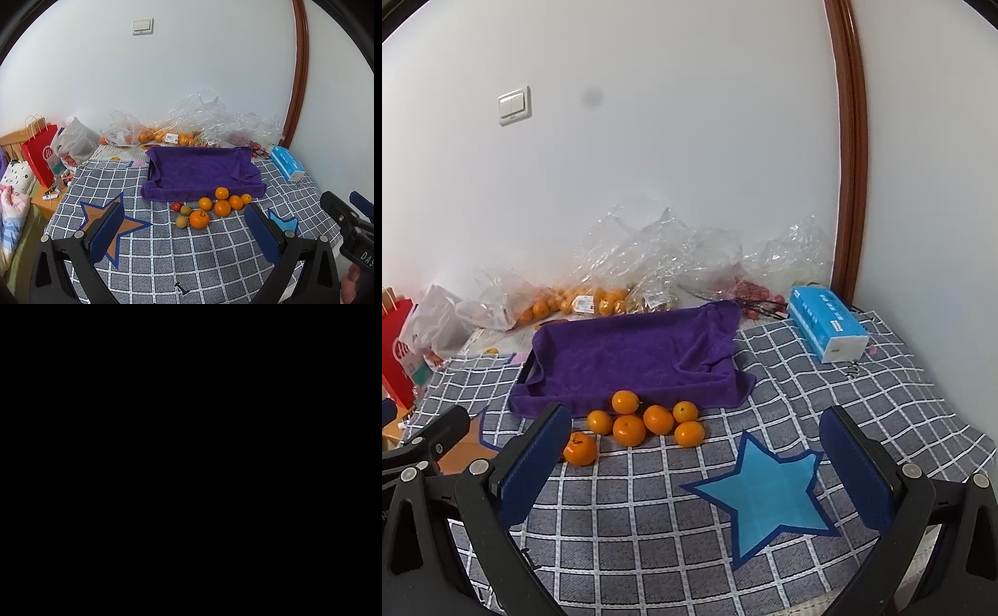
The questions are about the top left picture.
[request] In this picture, how far from the camera is the soft purple towel at pixel [201, 170], in cm?
[reply] roughly 45.8 centimetres
[request] I'd like the distance from the camera to the loose fruits at pixel [204, 203]. (in cm)
[reply] roughly 32.7 centimetres
[request] Tell me the width of the large stemmed orange at pixel [199, 219] in the real world. (in cm)
[reply] roughly 4.3 centimetres
[request] how far away is the grey-and-white checked cloth at pixel [187, 257] from the camera in this shot
(in cm)
[reply] roughly 23.4 centimetres
